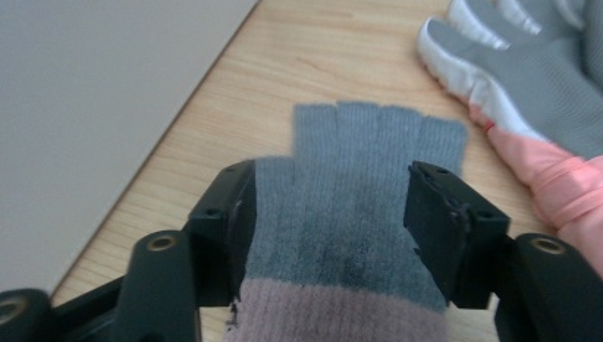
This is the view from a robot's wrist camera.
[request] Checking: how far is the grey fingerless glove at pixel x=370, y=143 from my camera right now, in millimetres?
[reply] 168mm
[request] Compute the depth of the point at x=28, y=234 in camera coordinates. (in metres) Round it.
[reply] 0.13m
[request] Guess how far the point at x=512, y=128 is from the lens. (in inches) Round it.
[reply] 6in
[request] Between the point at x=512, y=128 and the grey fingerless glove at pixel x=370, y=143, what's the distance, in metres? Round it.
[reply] 0.07m
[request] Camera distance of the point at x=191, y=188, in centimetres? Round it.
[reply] 17cm
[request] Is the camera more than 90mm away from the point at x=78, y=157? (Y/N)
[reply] Y
